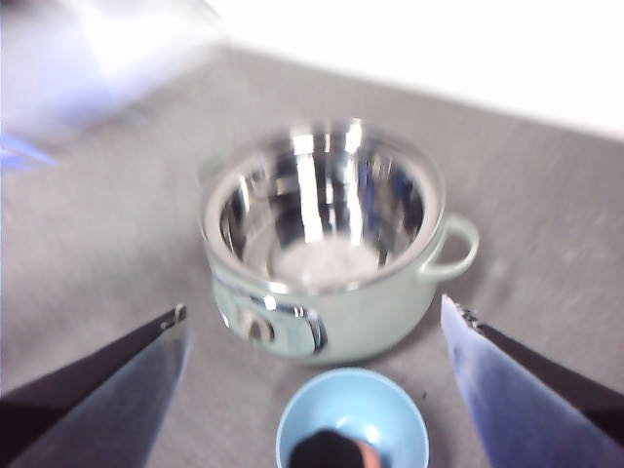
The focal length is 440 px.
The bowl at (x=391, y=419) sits 29 centimeters from the gripper's fingertips.
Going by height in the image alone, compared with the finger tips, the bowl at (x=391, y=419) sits lower.
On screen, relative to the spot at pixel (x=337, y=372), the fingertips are higher.
